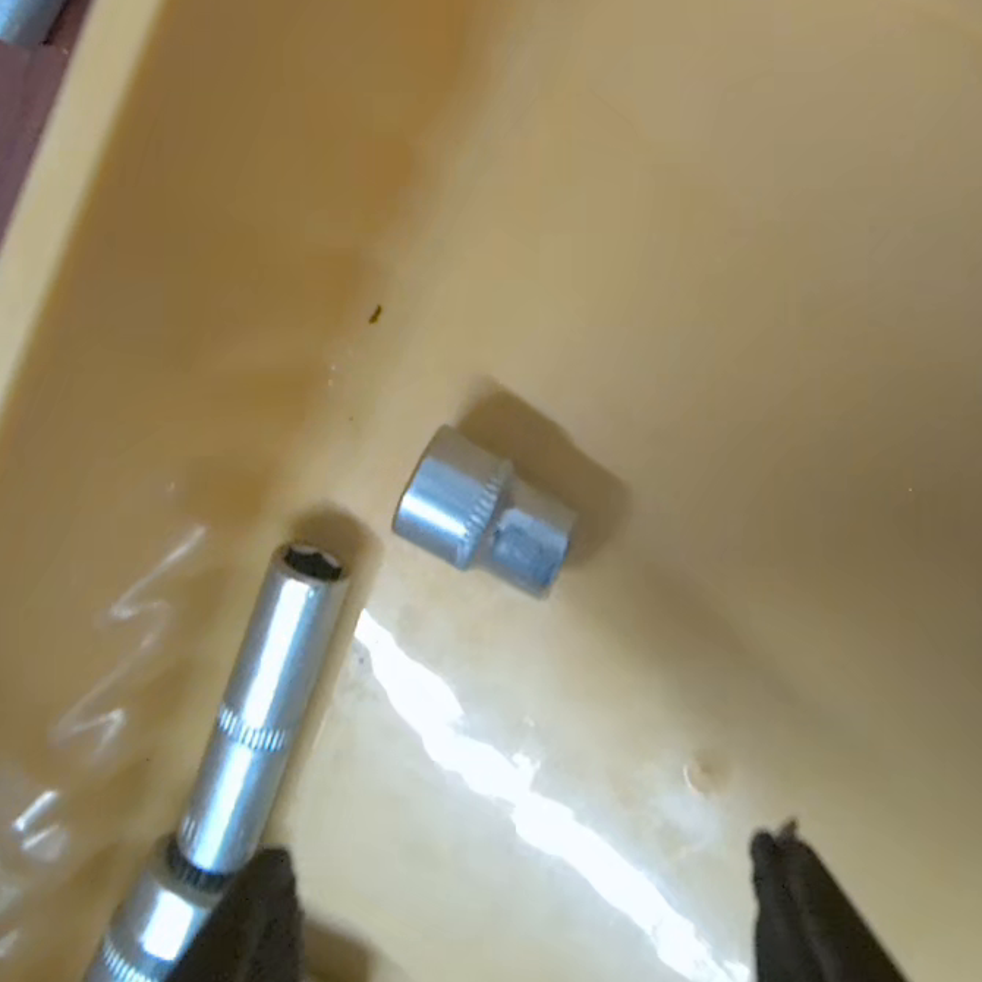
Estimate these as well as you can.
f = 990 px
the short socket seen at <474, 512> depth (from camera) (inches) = 5
